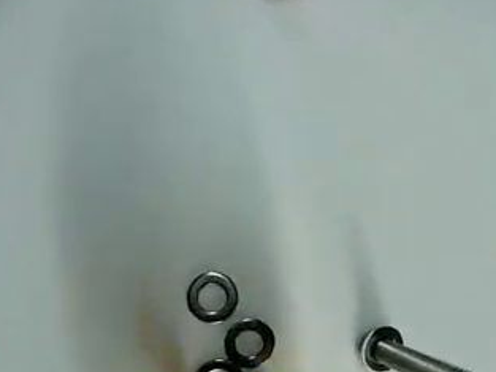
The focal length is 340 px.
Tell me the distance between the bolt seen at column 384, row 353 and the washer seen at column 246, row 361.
5 centimetres.
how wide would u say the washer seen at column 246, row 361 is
2 centimetres.
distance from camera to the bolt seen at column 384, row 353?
11 centimetres.
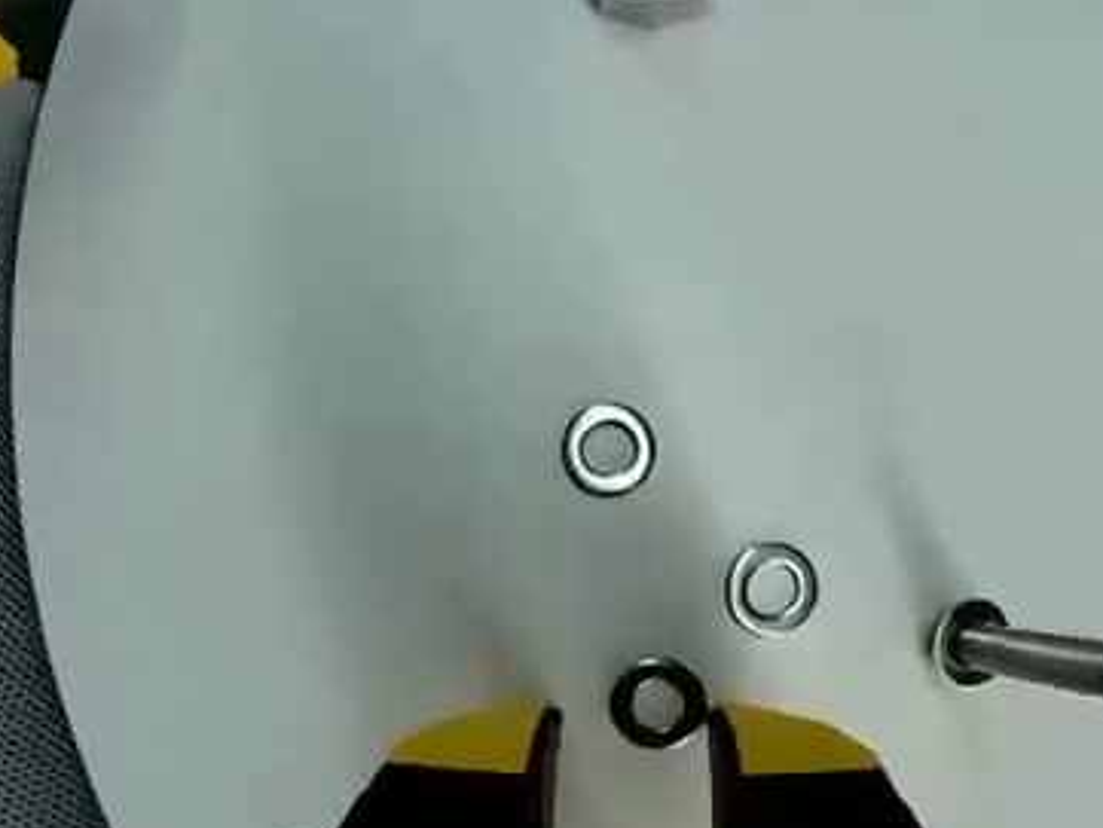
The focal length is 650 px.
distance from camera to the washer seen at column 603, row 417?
14 centimetres.
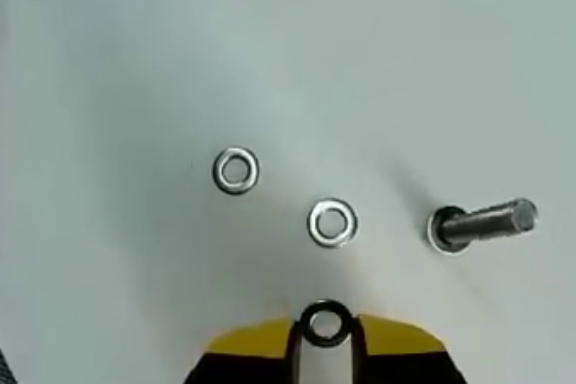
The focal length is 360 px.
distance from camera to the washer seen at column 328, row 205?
14 centimetres.
